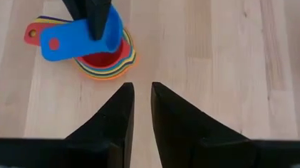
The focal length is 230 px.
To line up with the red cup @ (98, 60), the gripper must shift left.
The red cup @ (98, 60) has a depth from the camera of 300 millimetres.
